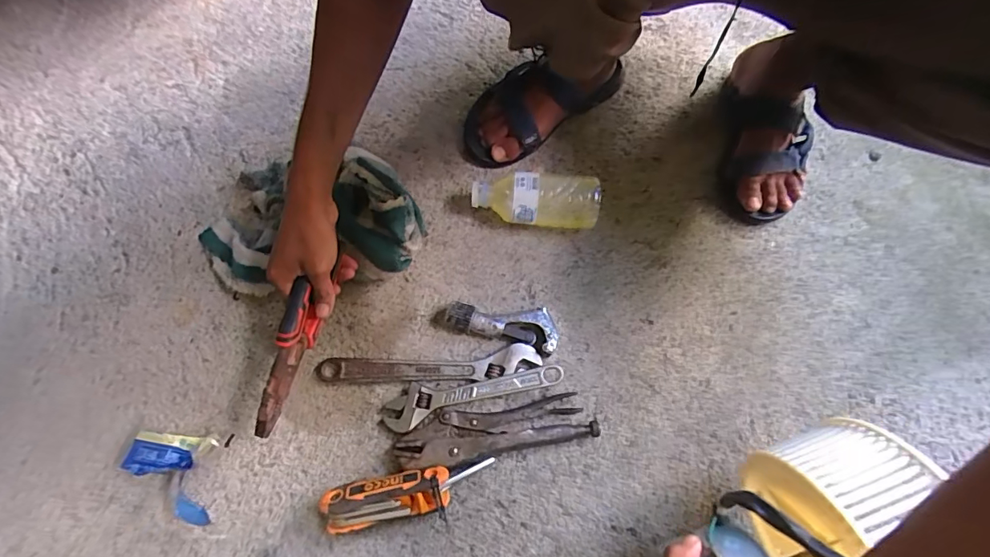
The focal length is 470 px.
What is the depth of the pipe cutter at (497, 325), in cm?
55.1
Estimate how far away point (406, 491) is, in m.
0.463
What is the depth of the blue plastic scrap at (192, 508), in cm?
45.9
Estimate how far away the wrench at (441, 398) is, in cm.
52.9
